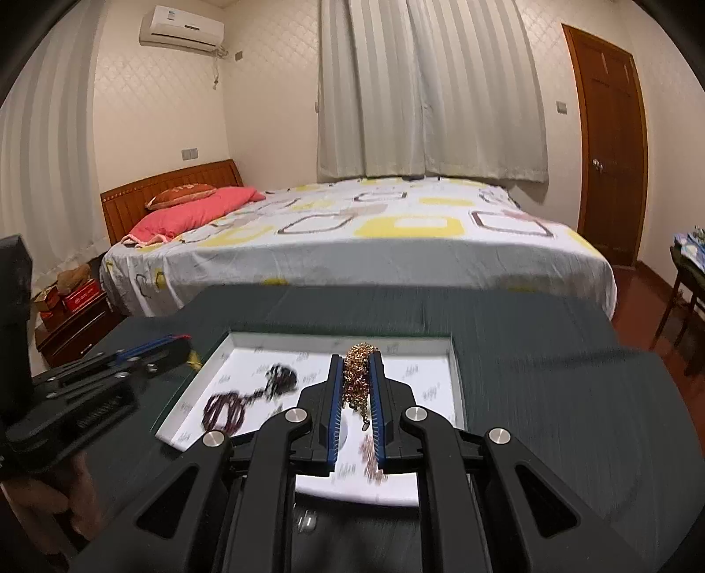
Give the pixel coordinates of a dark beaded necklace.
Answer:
(247, 399)

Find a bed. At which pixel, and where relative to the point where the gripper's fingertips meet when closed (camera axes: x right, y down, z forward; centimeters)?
(353, 238), offset (-0.8, -16.3, 45.9)

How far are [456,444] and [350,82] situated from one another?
6.880ft

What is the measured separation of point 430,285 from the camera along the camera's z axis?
0.545 meters

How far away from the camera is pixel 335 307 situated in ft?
1.653

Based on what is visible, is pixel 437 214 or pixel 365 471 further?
pixel 437 214

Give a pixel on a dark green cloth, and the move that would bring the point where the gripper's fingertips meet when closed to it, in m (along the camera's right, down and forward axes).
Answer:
(529, 375), offset (0.215, 0.062, 0.148)

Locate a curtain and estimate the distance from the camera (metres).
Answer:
(428, 88), 1.368 metres

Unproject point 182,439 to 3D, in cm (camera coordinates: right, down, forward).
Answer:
(-20.7, 17.0, 23.9)

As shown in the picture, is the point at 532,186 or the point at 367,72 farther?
the point at 532,186

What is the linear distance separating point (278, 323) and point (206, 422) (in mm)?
242

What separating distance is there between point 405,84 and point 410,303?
66.29 inches

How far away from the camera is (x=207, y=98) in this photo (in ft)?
5.167

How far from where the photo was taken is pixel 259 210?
1.274 metres

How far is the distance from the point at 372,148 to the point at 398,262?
1452 millimetres

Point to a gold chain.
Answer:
(359,375)

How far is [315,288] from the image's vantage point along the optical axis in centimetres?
59.3

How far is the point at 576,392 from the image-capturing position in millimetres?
232

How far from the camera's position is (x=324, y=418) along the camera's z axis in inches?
3.22

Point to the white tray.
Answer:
[449, 355]

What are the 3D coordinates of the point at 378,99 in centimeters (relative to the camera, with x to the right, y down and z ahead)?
(14.9, -132.8, 147.5)

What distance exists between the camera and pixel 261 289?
0.630 meters

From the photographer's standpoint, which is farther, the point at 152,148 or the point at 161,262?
the point at 152,148
